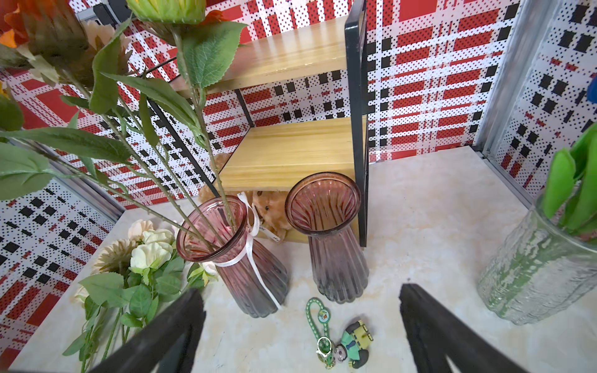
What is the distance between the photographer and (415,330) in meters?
0.086

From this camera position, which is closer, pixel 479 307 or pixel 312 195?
pixel 312 195

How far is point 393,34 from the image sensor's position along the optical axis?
433 millimetres

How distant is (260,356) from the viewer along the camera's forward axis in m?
0.352

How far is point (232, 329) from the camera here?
0.391 metres

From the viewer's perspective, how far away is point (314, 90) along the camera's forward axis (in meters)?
0.514

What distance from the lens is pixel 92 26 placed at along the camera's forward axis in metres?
0.223

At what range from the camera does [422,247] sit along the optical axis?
40.9 cm

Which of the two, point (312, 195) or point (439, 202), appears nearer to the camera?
point (312, 195)

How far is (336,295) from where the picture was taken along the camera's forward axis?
1.150 feet

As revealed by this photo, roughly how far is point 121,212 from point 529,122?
1.230 meters

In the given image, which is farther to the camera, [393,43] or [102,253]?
[102,253]

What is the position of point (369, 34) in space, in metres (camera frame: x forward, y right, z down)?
(0.434, 0.144, -0.288)

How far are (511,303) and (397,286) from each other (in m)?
0.146

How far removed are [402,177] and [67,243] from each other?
996 mm

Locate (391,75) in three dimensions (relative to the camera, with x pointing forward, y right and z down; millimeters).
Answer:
(487, 213, -236)

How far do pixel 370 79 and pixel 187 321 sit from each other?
1.775ft

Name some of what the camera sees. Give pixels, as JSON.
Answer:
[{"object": "brownish-purple ribbed glass vase", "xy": [329, 239]}]
